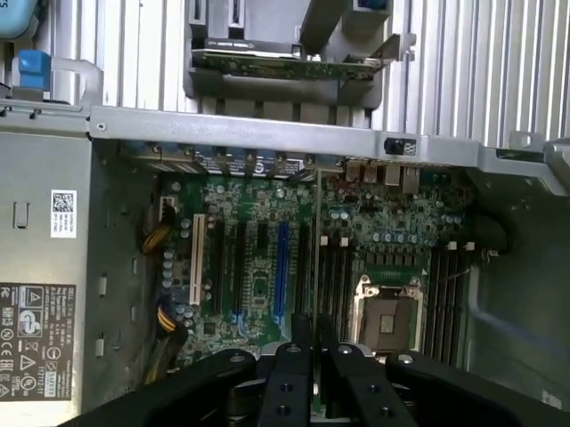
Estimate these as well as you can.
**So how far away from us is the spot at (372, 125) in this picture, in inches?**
15.1 inches

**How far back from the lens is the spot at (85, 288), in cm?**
19.1 centimeters

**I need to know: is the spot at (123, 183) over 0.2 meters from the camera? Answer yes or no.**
yes

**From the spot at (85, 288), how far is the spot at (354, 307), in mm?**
255 millimeters

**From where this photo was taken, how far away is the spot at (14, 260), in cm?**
18.4 centimeters

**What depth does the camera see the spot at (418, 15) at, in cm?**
38.6 centimeters

